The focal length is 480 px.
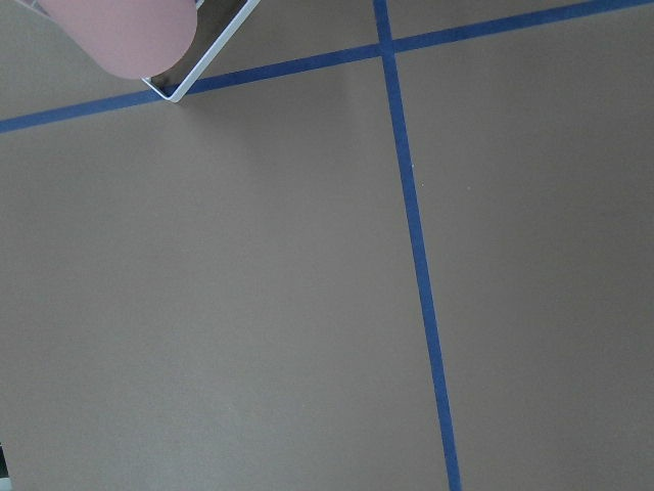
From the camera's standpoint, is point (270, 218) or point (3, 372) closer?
point (270, 218)

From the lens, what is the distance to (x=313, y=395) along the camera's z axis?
15.83 inches

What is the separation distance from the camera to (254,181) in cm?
38.1

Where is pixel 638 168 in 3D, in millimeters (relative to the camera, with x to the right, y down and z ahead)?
(234, -60, 357)

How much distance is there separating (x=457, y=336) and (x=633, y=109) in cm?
21.5

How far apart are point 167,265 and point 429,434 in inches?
10.27

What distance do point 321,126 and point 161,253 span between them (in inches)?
6.58

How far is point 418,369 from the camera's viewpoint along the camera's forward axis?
0.39m

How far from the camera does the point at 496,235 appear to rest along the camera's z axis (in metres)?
0.37

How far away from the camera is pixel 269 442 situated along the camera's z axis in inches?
16.16

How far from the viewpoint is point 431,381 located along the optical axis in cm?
39.3

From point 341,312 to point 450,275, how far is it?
92 mm

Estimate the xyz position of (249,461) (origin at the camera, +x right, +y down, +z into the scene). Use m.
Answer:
(-0.068, 0.186, 0.414)

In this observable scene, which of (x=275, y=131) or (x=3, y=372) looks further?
(x=3, y=372)

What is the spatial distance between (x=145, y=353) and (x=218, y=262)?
10.4 centimetres

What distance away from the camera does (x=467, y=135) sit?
0.36 meters

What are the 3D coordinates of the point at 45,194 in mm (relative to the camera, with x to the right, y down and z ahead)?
(-235, -44, 395)

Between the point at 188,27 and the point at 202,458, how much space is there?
1.134 feet

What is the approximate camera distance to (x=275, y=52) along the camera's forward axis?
366mm

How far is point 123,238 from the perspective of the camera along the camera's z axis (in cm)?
39.5

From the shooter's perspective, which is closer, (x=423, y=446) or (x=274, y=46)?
(x=274, y=46)
